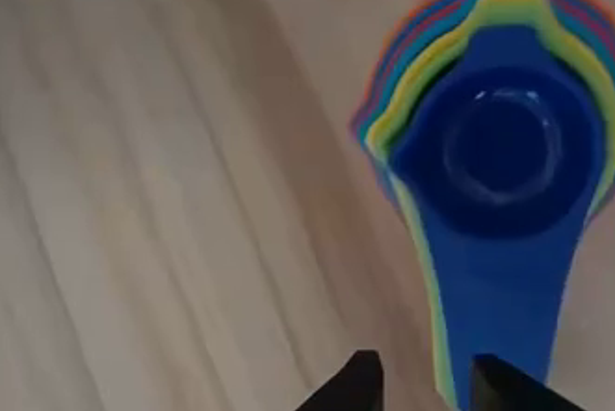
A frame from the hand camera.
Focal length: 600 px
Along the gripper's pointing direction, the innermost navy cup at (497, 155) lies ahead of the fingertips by 7.4 cm.
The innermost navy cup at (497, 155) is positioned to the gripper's right.
